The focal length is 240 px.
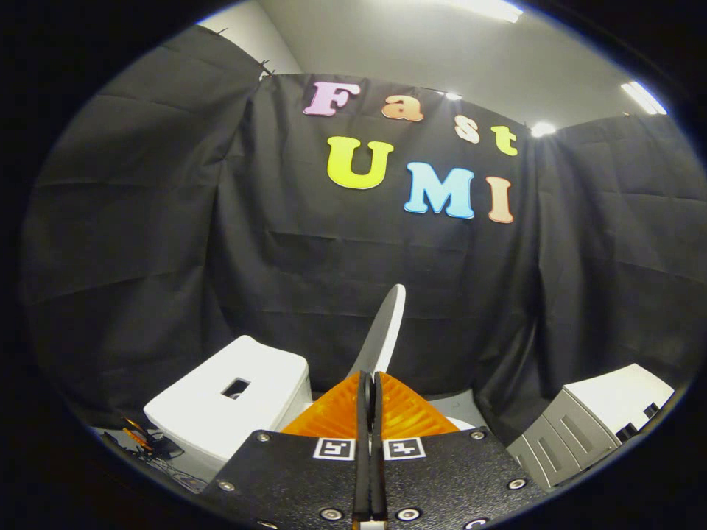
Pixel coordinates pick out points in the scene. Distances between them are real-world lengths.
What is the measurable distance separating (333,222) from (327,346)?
2.207ft

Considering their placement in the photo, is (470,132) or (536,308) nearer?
(536,308)

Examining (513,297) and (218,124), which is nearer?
(218,124)

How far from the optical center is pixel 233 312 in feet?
3.387

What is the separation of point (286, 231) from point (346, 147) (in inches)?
23.11

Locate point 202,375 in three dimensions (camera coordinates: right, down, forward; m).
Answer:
(-0.287, 0.225, 0.336)

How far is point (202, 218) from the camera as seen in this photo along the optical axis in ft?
2.976

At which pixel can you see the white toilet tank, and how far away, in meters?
(228, 405), 0.282 meters

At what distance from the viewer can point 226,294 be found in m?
1.016

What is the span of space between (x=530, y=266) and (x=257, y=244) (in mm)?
1431

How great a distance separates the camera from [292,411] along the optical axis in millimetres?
345

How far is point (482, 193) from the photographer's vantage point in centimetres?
113.8

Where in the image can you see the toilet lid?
(383, 331)

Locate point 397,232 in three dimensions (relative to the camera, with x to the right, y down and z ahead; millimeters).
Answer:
(207, -177, 1126)

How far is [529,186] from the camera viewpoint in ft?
3.646

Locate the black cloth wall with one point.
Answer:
(309, 265)

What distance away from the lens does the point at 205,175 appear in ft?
2.880

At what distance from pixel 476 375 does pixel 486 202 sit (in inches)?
45.07

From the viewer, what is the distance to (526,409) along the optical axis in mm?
759

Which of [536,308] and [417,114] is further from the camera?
[417,114]
